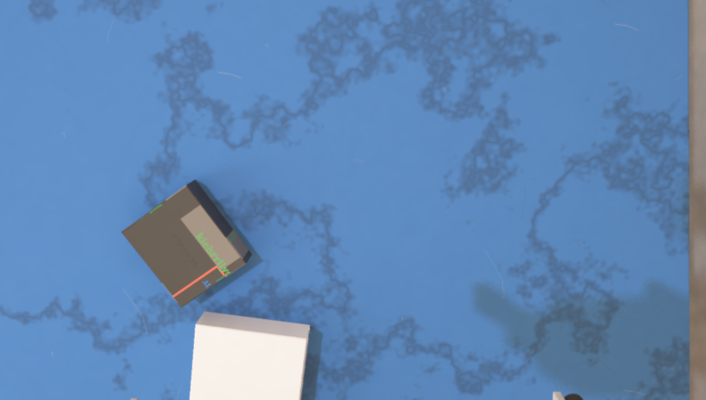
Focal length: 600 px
Please compute the straight-line distance between pixel <594, 209> and the box near <187, 243>.
a: 31.4 cm
b: 54.8 cm
Answer: a
If I'm looking through this camera, how far away is the box near <187, 243>?
a: 45.8 cm
b: 27.3 cm
c: 16.3 cm
Answer: a
Taking 100 cm as the threshold, is pixel <308, 199> beyond it from the camera?
a: Yes
b: No
Answer: b
depth of pixel <18, 107>
a: 79.5 cm
b: 46.3 cm
c: 27.0 cm
Answer: b
When you look at this picture and think about how far things are from the camera, which would you say is nearer, pixel <589, 2> or pixel <59, 391>?
a: pixel <59, 391>
b: pixel <589, 2>
Answer: b
How far away does pixel <391, 10> sit from the point where this was shot?
a: 44.2 cm
b: 21.0 cm
c: 9.9 cm
d: 4.7 cm
Answer: a
Camera-to-pixel <594, 209> range?
a: 23.0 cm
b: 47.0 cm
Answer: b
